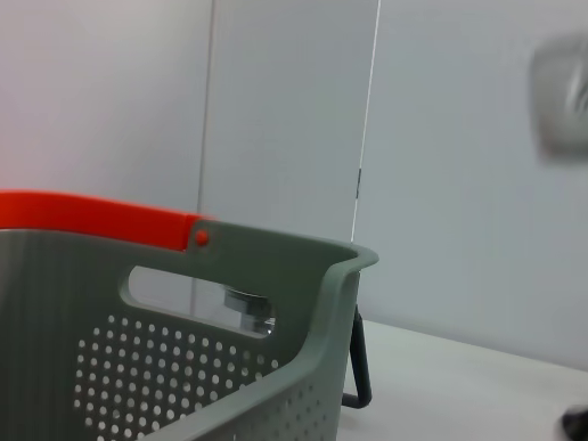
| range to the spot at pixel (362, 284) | 100.0 centimetres |
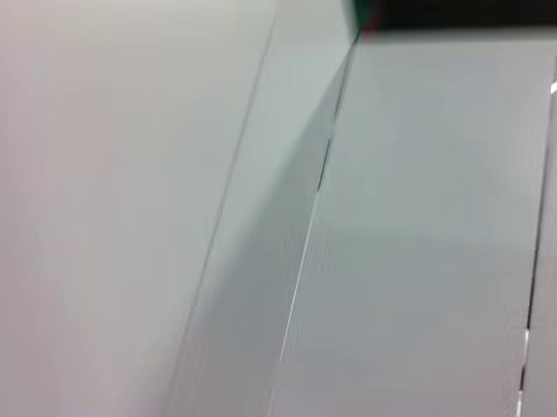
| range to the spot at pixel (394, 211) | 97.2 centimetres |
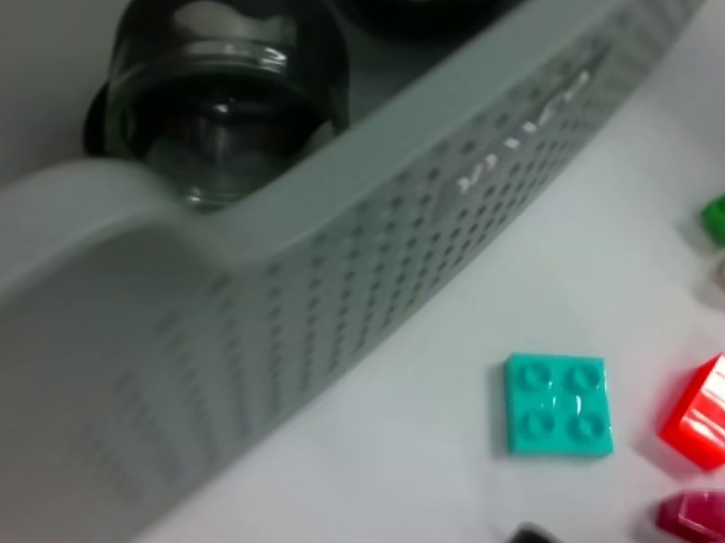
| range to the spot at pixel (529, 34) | 13.9 centimetres |
